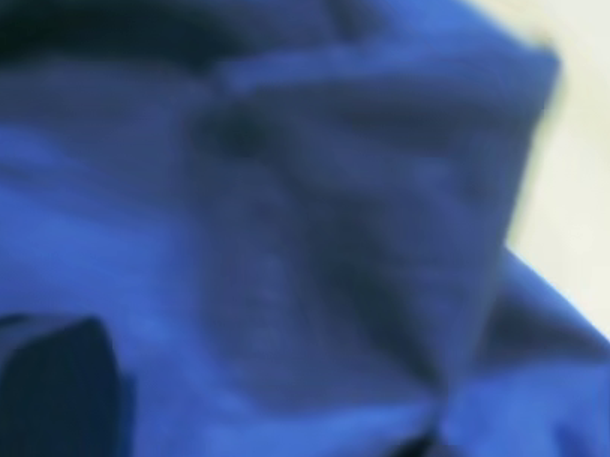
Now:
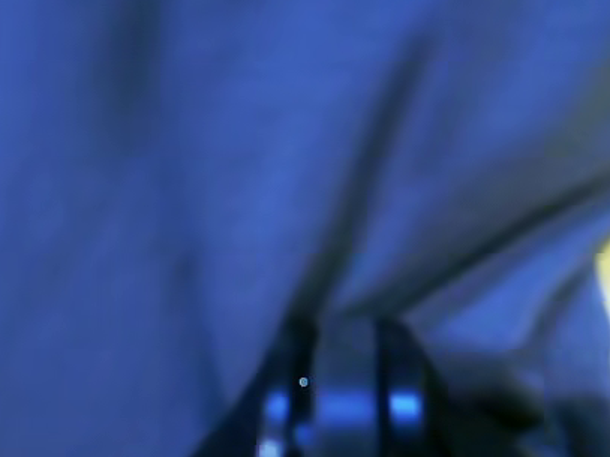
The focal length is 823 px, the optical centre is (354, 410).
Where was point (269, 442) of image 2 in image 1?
on the gripper
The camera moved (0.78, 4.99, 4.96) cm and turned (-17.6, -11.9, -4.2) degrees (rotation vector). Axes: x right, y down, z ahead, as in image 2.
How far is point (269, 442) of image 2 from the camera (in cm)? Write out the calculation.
In image 1: it moves with the camera, so can't triangulate
Depth by eye ≈ 9.4 cm
